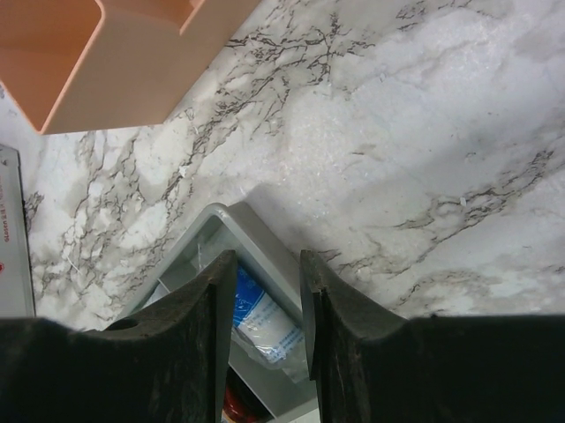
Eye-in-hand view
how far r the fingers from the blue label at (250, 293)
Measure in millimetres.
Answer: 97
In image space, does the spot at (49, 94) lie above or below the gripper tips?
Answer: above
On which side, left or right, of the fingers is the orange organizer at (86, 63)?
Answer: left
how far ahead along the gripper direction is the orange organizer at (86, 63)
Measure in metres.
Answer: 0.074
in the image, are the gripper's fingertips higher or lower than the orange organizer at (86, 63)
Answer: lower
